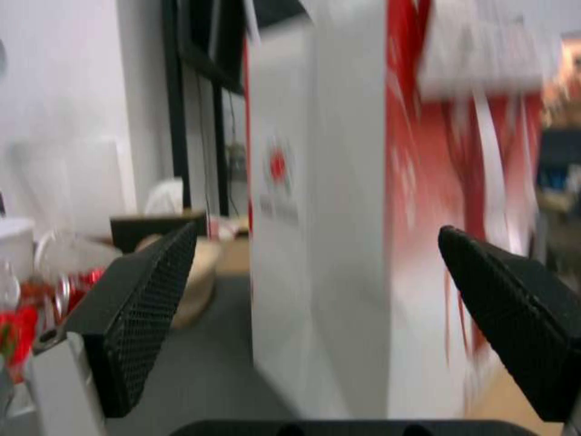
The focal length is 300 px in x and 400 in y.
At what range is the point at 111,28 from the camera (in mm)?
790

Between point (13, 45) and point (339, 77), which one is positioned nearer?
point (339, 77)

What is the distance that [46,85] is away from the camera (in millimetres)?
782

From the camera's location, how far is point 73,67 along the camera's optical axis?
77.2 cm

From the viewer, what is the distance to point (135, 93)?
34.88 inches

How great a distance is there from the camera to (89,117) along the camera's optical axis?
0.790 meters

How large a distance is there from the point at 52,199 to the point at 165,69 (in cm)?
47.9

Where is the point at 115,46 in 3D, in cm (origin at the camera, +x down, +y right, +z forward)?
(-36.0, -49.4, 80.5)

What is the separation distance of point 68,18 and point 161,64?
29.6 centimetres

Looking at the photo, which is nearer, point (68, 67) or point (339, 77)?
point (339, 77)

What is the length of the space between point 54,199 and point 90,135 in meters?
0.192

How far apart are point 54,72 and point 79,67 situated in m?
0.071

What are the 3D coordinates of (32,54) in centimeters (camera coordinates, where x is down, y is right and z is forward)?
(-32.9, -69.1, 77.0)

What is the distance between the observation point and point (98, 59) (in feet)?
2.529

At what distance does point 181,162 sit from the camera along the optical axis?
1039 mm

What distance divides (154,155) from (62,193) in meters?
0.266

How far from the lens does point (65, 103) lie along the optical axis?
788 mm

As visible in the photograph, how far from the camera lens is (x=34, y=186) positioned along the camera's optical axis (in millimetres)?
832

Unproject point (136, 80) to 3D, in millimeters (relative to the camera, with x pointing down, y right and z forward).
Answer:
(-321, -481, 892)

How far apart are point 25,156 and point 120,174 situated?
0.276 m
